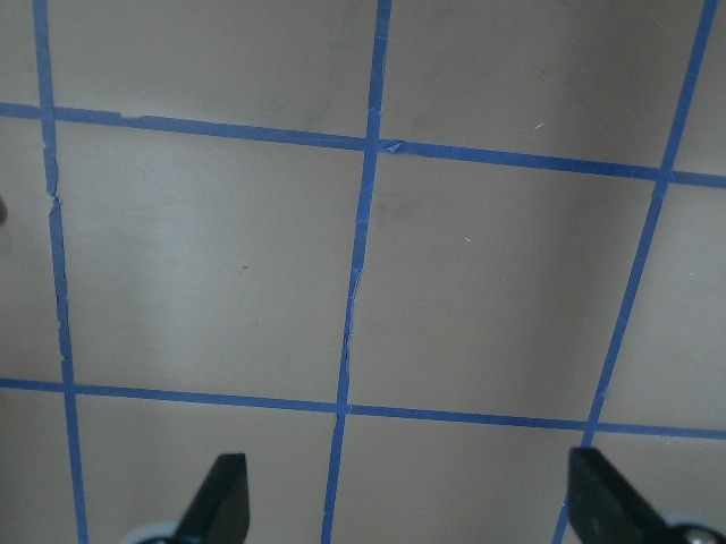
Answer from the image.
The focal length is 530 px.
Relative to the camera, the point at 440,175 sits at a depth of 0.415 m.
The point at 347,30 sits 0.379 m from the camera.
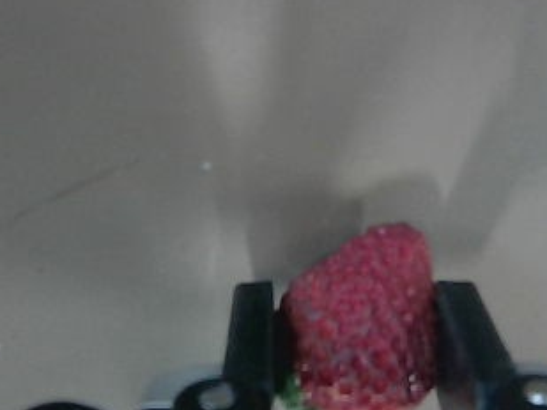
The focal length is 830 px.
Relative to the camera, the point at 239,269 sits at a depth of 0.162 m.
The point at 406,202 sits 0.156 m from the camera.
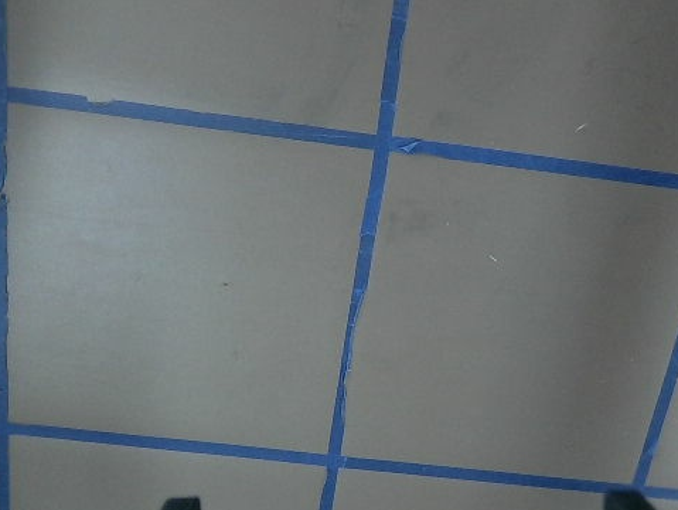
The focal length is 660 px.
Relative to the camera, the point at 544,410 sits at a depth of 0.480 m.
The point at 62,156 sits 0.427 m from the camera.
